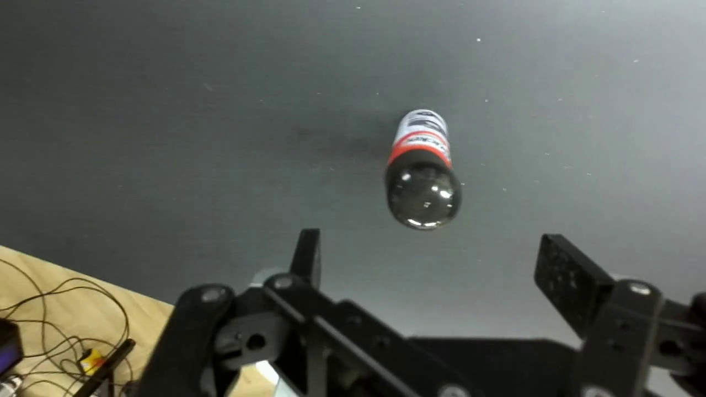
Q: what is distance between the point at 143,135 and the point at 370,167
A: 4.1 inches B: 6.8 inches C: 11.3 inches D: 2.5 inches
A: C
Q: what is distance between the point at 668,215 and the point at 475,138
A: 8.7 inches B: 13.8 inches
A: A
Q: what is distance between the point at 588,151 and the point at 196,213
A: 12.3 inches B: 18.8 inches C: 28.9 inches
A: B
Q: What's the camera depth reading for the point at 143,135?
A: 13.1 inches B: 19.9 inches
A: B
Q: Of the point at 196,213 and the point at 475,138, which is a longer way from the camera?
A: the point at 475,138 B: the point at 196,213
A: B
